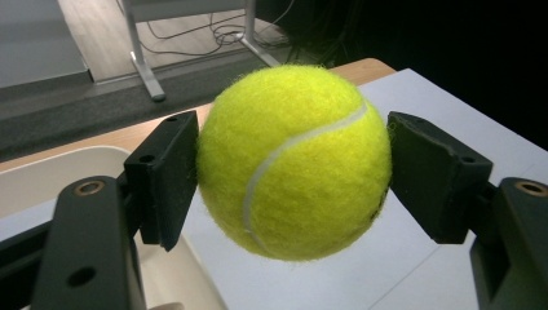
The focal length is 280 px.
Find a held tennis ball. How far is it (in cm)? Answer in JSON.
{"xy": [294, 160], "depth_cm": 7.9}
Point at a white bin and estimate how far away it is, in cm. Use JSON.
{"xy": [45, 175], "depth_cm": 18.9}
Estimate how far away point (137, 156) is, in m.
0.077
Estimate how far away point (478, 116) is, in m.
0.545
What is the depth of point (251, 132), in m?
0.083
